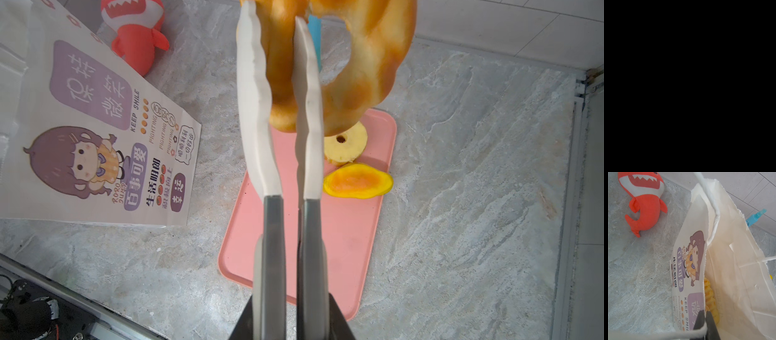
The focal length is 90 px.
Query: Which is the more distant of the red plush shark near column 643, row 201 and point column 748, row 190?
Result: That would be point column 748, row 190.
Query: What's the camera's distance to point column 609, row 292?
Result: About 27.9 cm from the camera.
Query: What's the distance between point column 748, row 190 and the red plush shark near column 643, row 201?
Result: Straight line: 49.8 cm.
